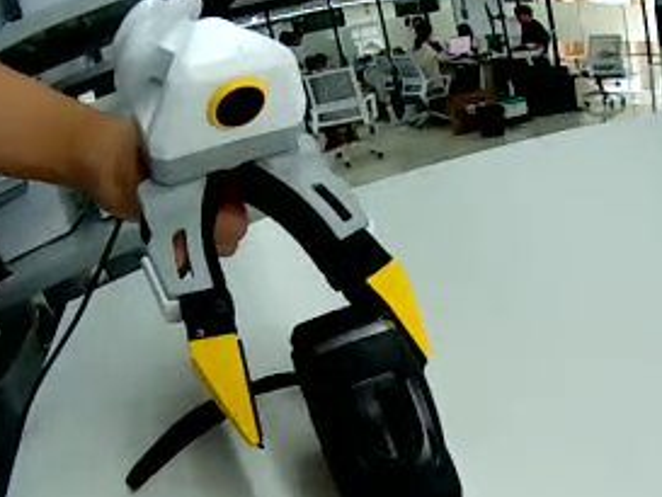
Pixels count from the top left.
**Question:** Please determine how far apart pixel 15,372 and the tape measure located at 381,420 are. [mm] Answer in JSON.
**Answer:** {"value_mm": 1554}

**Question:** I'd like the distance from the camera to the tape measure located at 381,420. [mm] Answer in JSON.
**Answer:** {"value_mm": 168}

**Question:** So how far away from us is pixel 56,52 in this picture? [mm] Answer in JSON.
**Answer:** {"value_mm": 1218}

